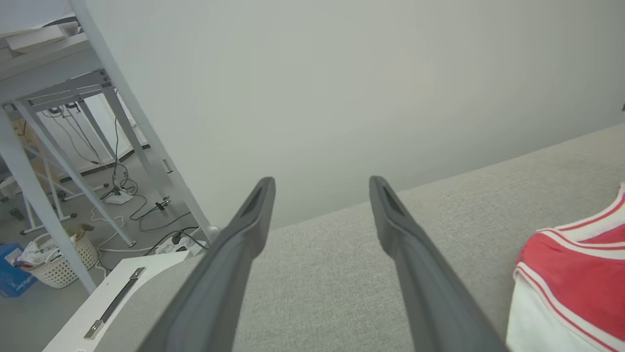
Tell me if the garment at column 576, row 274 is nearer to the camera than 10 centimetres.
No

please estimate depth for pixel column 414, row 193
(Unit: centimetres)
37.3 centimetres from the camera.

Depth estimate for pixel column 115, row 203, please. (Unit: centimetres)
About 158.0 centimetres from the camera.

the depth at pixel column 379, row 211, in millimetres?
Maybe 88 millimetres.

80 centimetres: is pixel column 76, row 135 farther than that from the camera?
Yes

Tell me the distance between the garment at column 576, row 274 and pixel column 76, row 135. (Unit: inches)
They're about 111.4 inches apart.

